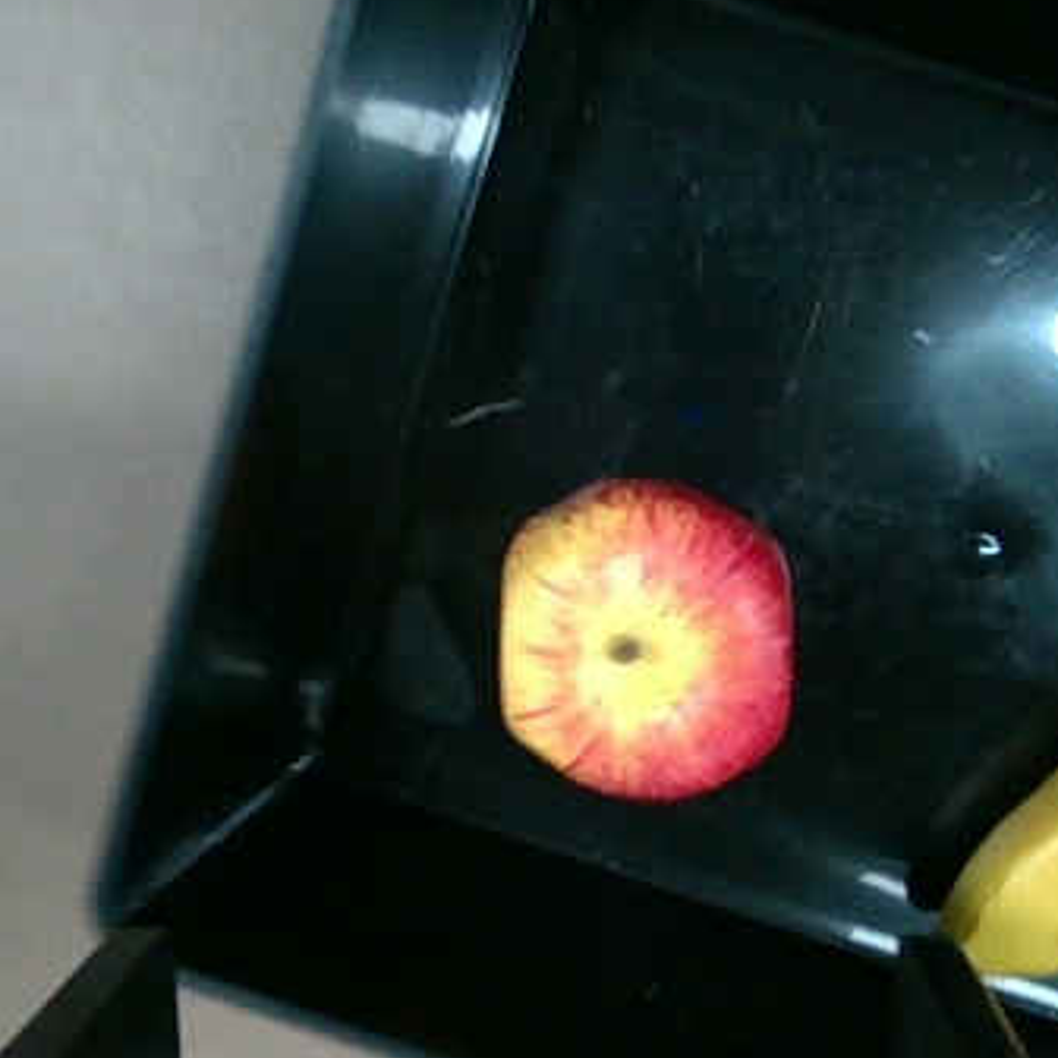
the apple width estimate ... 2.4 inches
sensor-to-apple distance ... 9.9 inches
